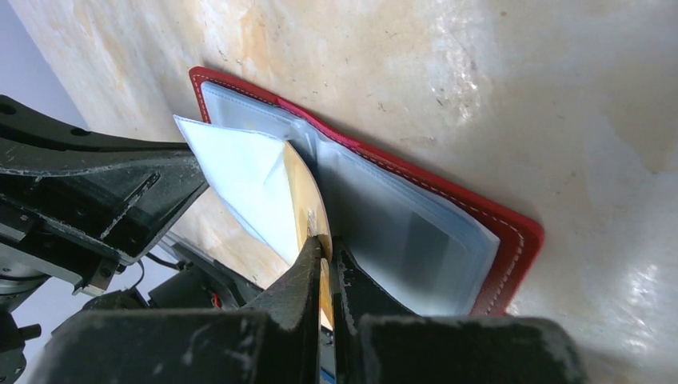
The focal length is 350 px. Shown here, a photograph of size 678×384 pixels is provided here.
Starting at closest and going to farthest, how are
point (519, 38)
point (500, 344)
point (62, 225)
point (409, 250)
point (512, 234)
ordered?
point (500, 344) < point (519, 38) < point (512, 234) < point (409, 250) < point (62, 225)

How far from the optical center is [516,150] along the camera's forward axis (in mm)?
79

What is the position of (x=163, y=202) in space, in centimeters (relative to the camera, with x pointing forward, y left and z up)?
(19.2, 9.8, -0.5)

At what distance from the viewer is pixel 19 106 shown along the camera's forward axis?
0.590ft

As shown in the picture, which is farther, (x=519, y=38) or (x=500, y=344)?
(x=519, y=38)

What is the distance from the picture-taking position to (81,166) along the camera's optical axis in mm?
167

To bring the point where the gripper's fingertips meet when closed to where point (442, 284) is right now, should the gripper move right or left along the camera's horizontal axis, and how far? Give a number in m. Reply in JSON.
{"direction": "right", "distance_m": 0.039}

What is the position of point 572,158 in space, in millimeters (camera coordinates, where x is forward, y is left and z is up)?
(71, -49, 7)

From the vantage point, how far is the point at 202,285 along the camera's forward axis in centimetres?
40.9

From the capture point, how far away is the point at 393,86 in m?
0.09

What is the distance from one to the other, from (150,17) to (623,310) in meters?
0.23

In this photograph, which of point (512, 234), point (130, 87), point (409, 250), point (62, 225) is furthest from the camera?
point (130, 87)

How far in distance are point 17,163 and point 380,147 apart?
0.17m

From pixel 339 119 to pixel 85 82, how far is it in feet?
1.31

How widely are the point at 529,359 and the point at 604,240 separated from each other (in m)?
0.06

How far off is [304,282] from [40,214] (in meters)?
0.16

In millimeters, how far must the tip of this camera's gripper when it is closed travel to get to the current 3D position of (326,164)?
38

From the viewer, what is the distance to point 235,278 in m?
0.35

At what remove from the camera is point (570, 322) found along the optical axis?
93 millimetres

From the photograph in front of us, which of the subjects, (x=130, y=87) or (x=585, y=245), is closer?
(x=585, y=245)

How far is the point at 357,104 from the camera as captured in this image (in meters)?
0.11

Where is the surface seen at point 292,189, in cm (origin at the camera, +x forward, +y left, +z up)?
(15.6, 2.1, 0.2)

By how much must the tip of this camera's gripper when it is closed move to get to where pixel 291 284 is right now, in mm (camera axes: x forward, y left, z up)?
(-58, 9, -3)

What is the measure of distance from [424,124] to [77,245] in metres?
0.20

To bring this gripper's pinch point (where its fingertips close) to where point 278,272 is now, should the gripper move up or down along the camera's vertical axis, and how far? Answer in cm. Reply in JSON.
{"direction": "down", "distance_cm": 3.5}

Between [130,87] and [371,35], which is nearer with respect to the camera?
[371,35]

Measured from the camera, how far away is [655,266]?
2.79 inches
